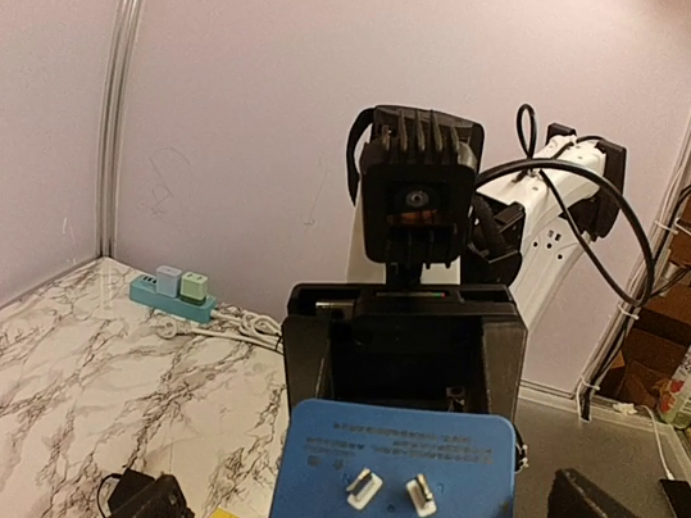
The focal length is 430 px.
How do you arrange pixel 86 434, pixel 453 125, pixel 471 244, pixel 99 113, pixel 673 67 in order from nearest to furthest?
pixel 453 125 < pixel 471 244 < pixel 86 434 < pixel 673 67 < pixel 99 113

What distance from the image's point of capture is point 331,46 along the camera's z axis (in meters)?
0.64

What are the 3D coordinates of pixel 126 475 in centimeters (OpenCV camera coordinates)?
(-22.7, 21.7, 36.7)

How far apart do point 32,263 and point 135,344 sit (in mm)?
294

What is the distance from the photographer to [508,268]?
0.931 ft

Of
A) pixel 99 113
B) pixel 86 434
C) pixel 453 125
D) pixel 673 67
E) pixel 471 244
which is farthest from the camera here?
pixel 99 113

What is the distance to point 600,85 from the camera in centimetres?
55.2

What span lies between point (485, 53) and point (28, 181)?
0.78m

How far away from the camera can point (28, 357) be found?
0.50 m

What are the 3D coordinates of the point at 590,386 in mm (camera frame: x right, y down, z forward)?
(453, 233, 689)

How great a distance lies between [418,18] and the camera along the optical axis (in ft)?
1.95

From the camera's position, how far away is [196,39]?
27.05 inches

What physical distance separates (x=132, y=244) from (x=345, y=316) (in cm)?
81.7

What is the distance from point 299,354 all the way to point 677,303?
220.9 centimetres

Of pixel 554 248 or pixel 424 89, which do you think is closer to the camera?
pixel 554 248

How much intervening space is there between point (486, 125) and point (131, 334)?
0.64 meters

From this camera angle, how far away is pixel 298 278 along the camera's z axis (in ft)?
2.56

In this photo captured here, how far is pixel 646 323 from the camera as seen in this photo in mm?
1732

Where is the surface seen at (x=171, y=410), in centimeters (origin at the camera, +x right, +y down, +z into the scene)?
(-22.6, 19.2, 50.3)

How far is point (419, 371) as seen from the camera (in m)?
0.18

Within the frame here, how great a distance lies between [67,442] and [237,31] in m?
0.67

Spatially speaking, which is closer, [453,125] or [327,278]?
[453,125]

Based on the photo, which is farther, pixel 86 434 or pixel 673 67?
pixel 673 67
